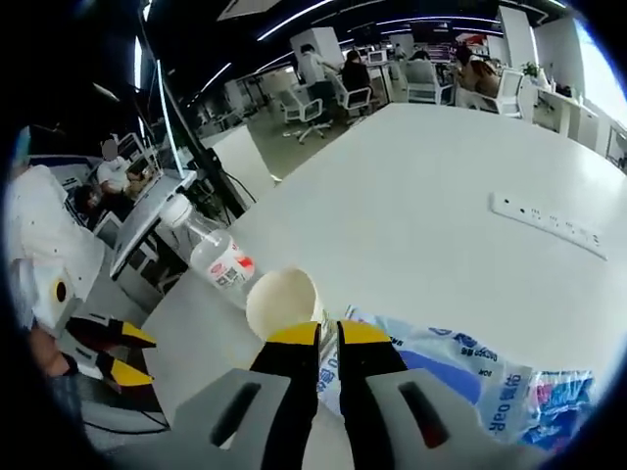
<question>Would the bottle @ (x=210, y=250) be farther from the viewpoint than point (x=182, y=282)?
1: No 2: Yes</question>
<answer>1</answer>
<question>Would the cup @ (x=283, y=302) be farther from the viewpoint than point (x=217, y=169)?
1: Yes 2: No</question>
<answer>2</answer>
<question>Would point (x=304, y=120) be farther from the viewpoint than point (x=248, y=190)?
1: No 2: Yes</question>
<answer>2</answer>
